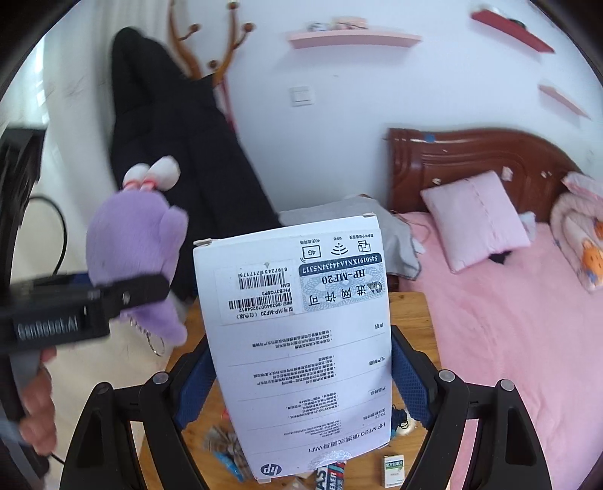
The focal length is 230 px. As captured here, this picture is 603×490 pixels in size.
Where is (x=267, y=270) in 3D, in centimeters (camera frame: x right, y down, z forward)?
(-1.4, 0.2, 8.3)

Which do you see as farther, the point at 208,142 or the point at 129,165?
the point at 208,142

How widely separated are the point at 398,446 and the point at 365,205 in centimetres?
81.9

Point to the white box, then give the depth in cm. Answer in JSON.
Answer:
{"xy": [302, 339], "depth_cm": 8.5}

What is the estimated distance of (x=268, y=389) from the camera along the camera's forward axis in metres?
0.082

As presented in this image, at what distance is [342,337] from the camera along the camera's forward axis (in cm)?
9.0

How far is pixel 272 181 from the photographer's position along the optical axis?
1.073 meters

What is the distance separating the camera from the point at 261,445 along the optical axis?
0.261 ft

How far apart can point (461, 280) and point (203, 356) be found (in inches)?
32.95

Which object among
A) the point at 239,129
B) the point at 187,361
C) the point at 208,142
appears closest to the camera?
the point at 187,361

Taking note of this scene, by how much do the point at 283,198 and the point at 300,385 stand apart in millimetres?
1116

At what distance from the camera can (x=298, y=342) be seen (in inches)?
3.34

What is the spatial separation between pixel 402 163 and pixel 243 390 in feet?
3.278

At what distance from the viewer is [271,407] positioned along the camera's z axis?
82 mm

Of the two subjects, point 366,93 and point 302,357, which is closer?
point 302,357

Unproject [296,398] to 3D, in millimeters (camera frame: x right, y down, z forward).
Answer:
(-4, 55, 84)

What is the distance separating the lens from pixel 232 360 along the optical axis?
79 mm

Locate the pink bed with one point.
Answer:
(509, 320)

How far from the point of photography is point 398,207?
38.44 inches
